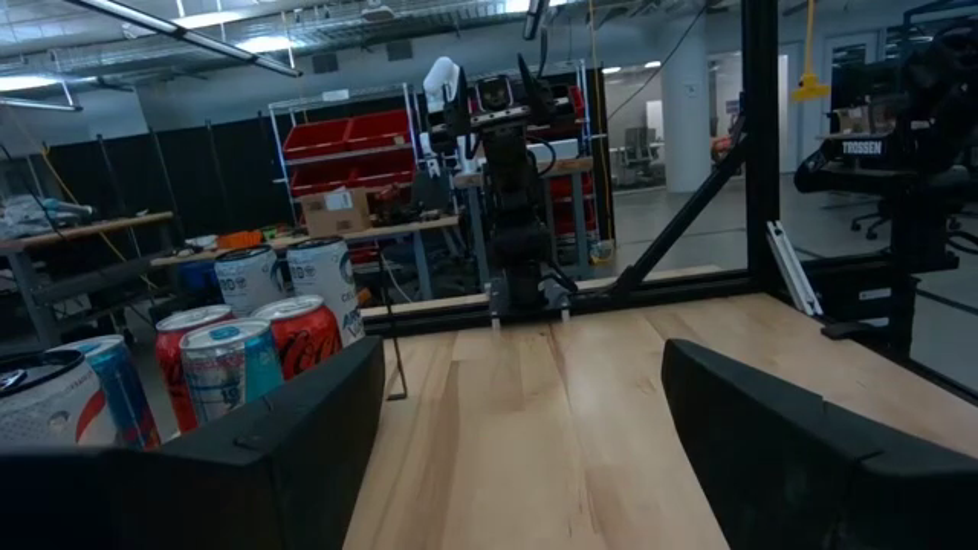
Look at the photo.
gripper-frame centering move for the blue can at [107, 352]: 24.5 cm to the left; 8.7 cm down.
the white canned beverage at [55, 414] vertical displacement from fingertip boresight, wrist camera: 6.6 cm down.
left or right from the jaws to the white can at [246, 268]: Left.
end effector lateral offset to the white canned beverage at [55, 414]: 19.0 cm to the left.
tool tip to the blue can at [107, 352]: 30.9 cm.
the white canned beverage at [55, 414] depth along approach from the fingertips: 7.3 cm.
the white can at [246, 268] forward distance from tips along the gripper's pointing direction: 34.1 cm.
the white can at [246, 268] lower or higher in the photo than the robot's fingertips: Higher.
